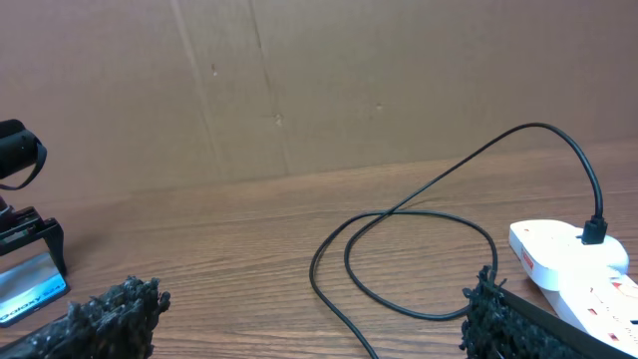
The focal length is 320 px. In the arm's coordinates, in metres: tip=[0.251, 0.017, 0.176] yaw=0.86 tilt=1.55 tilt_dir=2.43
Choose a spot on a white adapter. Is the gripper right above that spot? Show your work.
White adapter: at (576, 270)
Where the gripper would land: below the picture
Offset right in the picture: about 0.189 m
Offset up in the picture: about 0.133 m
Picture right, in the arm's axes = (cos(yaw), sin(yaw)) = (cos(0.86), sin(0.86)) = (0.652, 0.758)
Picture up, in the arm's axes = (-sin(yaw), cos(yaw)) = (-0.758, 0.652)
Move = offset right * picture right + offset up * picture up = 0.189 * (0.652, 0.758) + 0.133 * (-0.758, 0.652) = (0.022, 0.230) m
Target = tip + move = (0.251, 0.017) + (0.022, 0.230) = (0.273, 0.247) m
Length of the move = sqrt(0.022^2 + 0.230^2) = 0.231 m
Lined up (within 0.02 m)? 0.231 >= 0.02, so no
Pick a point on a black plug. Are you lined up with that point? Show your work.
Black plug: at (594, 230)
Where the gripper would land: below the picture
Offset right in the picture: about 0.210 m
Offset up in the picture: about 0.149 m
Picture right, in the arm's axes = (cos(yaw), sin(yaw)) = (cos(0.86), sin(0.86)) = (0.652, 0.758)
Picture up, in the arm's axes = (-sin(yaw), cos(yaw)) = (-0.758, 0.652)
Move = offset right * picture right + offset up * picture up = 0.210 * (0.652, 0.758) + 0.149 * (-0.758, 0.652) = (0.024, 0.256) m
Target = tip + move = (0.251, 0.017) + (0.024, 0.256) = (0.275, 0.273) m
Length of the move = sqrt(0.024^2 + 0.256^2) = 0.257 m
Lined up (within 0.02 m)? 0.257 >= 0.02, so no
